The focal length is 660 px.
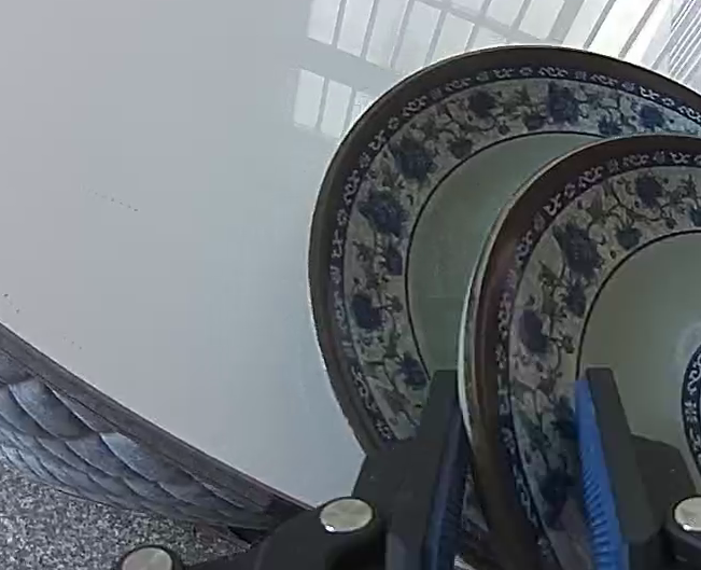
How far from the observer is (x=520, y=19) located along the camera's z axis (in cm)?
26.9

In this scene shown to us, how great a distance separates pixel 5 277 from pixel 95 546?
73.0cm

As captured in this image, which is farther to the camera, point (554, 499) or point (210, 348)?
point (210, 348)

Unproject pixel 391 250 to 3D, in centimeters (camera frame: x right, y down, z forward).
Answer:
(1.1, -0.9, 17.4)

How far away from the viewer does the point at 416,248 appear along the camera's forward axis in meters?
0.177

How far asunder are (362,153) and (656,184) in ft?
0.272

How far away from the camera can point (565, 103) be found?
0.671 ft

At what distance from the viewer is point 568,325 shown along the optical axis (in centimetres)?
14.4

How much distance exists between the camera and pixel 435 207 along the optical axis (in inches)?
7.27

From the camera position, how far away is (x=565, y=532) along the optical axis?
0.329 ft

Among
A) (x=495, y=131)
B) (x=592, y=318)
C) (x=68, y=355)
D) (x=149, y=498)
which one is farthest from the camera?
(x=149, y=498)

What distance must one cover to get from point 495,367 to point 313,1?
18.9 centimetres

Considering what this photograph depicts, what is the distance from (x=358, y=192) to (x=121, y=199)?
0.076 metres

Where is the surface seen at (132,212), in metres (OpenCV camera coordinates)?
(-0.067, -0.020, 0.194)

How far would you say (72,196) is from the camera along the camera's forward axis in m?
0.193

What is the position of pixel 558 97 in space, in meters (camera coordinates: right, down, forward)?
(0.068, -0.062, 0.205)

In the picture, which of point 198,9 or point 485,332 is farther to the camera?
point 198,9

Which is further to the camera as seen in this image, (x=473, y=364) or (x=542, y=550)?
(x=473, y=364)

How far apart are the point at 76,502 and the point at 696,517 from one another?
879 mm

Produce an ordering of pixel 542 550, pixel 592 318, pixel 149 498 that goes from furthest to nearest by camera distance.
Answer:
pixel 149 498, pixel 592 318, pixel 542 550

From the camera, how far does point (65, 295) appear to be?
178 millimetres

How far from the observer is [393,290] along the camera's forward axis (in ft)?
0.549

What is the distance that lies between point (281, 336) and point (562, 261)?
79 millimetres
